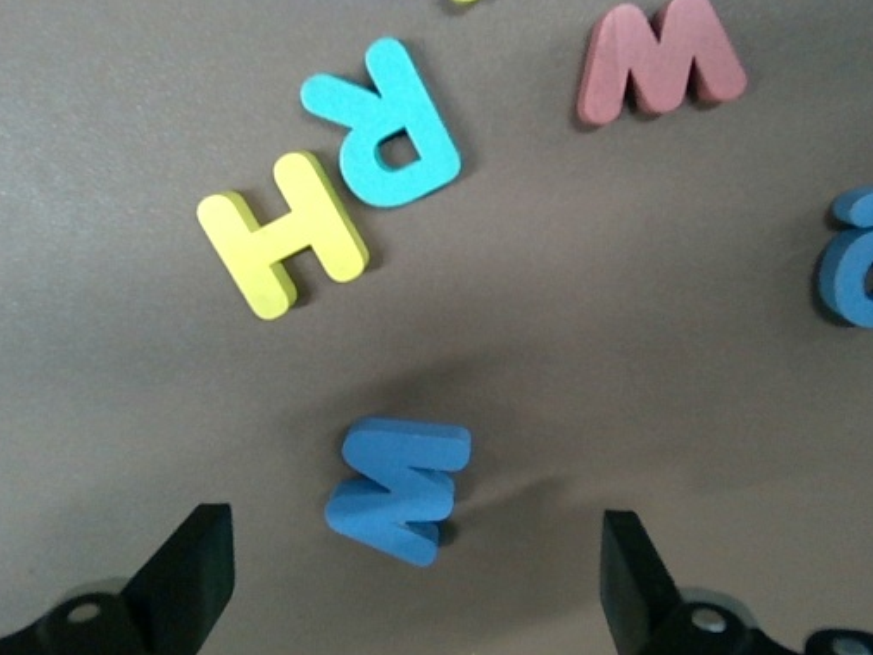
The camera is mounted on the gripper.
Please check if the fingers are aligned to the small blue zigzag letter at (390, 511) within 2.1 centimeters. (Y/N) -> Y
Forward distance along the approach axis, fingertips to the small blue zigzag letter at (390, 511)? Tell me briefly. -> Still 0.9 centimeters.
